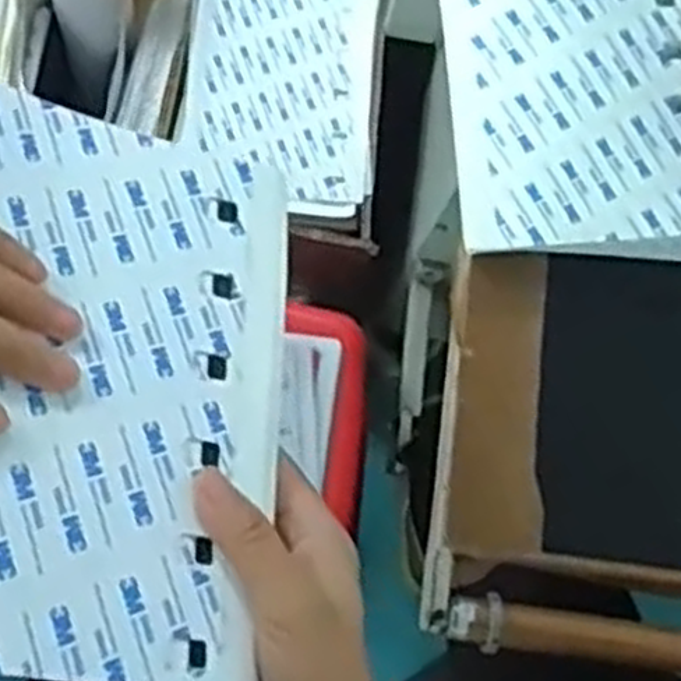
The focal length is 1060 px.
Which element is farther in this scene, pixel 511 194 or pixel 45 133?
pixel 511 194

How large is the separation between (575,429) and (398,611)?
638 millimetres

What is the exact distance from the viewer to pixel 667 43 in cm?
67.1

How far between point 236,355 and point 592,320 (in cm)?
32.1

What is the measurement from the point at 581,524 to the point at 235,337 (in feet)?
0.984

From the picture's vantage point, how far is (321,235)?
937 millimetres

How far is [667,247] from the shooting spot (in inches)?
26.16

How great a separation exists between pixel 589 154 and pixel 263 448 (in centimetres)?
32.7

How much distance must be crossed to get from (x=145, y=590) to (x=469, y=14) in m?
0.444

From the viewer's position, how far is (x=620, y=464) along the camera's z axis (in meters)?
0.670

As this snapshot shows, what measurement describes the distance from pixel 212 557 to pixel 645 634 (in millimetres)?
339

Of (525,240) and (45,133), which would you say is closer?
(45,133)

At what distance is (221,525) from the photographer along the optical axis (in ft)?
1.349

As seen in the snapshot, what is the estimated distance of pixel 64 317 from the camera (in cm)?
40.0

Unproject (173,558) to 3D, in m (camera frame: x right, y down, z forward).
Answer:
(-0.063, 0.081, 0.403)

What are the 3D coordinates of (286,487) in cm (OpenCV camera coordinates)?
(-2.3, 6.1, 45.1)

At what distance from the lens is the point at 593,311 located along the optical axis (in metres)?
0.691

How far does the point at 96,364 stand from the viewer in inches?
16.24

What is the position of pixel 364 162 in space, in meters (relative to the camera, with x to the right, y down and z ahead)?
(0.022, -0.163, 0.955)

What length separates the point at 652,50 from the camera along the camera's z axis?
0.669m

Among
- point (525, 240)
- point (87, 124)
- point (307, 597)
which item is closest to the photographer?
point (307, 597)

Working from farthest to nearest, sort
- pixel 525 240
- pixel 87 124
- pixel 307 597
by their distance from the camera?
pixel 525 240 → pixel 87 124 → pixel 307 597
